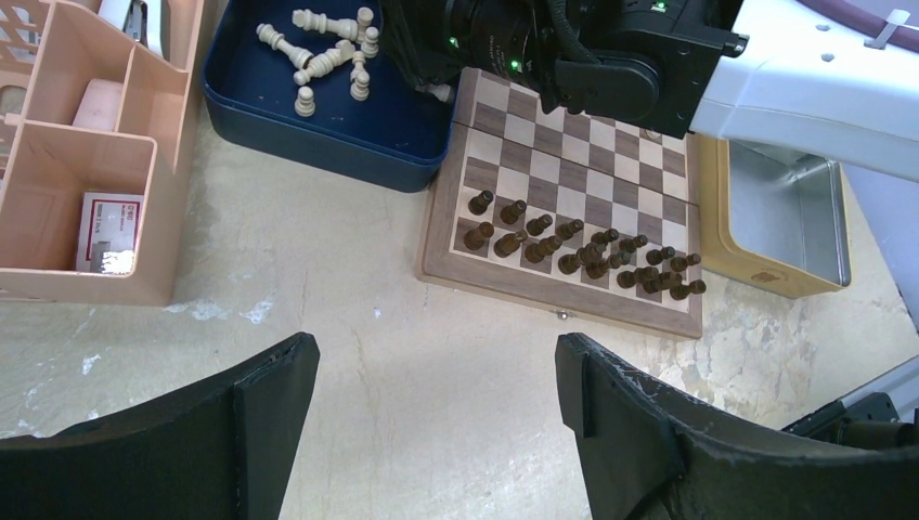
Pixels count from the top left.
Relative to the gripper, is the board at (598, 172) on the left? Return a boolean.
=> false
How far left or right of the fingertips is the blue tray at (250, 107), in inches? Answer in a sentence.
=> The side offset from the fingertips to the blue tray at (250, 107) works out to 5.7 in left.
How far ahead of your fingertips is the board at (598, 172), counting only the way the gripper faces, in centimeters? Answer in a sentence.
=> The approach-axis offset between the TCP and the board at (598, 172) is 29.7 cm.
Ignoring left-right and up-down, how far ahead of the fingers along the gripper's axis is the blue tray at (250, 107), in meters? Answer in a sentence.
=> Ignoring sideways offset, the blue tray at (250, 107) is ahead of the fingertips along the tool axis by 0.220 m.
